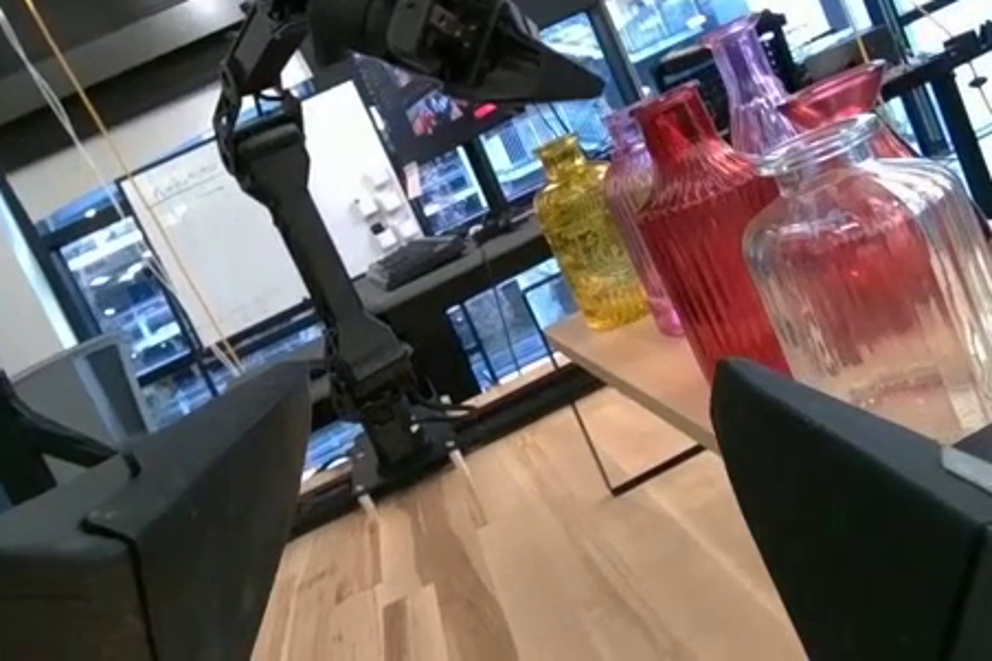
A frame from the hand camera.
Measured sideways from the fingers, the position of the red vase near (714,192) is 3.6 inches right.
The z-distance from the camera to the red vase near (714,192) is 10.9 inches.
